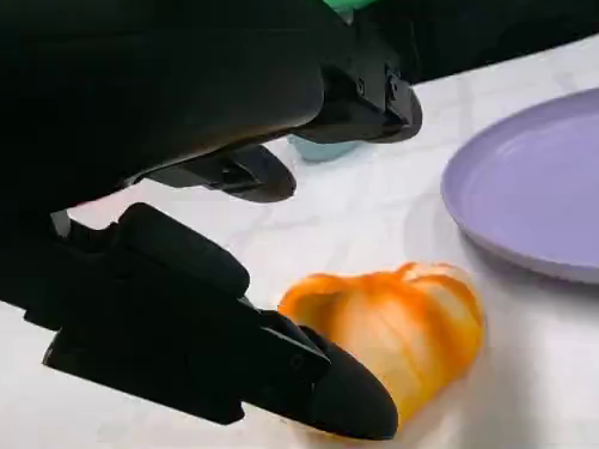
lens-to-plate at (590, 180) distance: 11.0 inches
the surface at (499, 405) depth value: 7.3 inches
distance the surface at (481, 219) to the plate at (590, 180): 2.8 inches
distance camera to the surface at (541, 211): 10.8 inches
sensor-to-surface at (503, 343) distance: 8.3 inches
distance from camera to the surface at (481, 219): 11.1 inches
farther from camera (the surface at (91, 368) vs the surface at (538, 368)): the surface at (538, 368)
